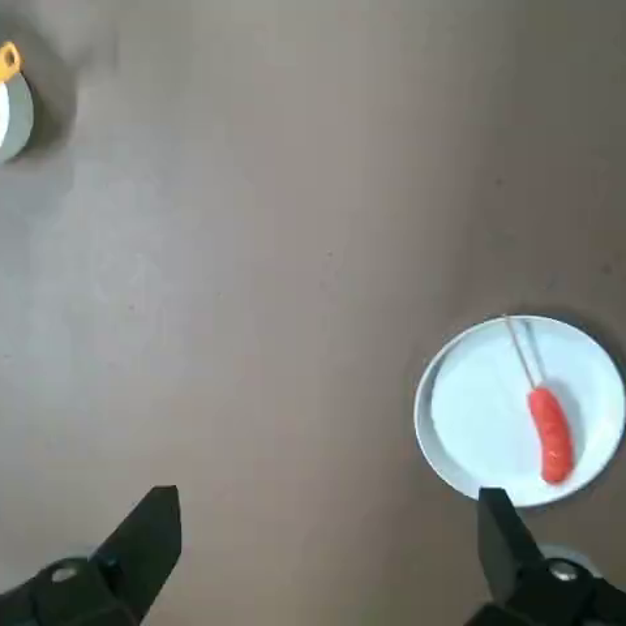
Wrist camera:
which is further from the gripper's fingertips, the small red sausage or the yellow handle? give the object's name.
=> the yellow handle
Which side is the yellow handle on compared to the white plate @ x=476, y=429 in the image, right or left?
=> left
Would advancing the gripper 28 inches along its pointing direction carry the fingertips beyond the point level with the white plate @ x=476, y=429? Answer yes or no.
=> yes
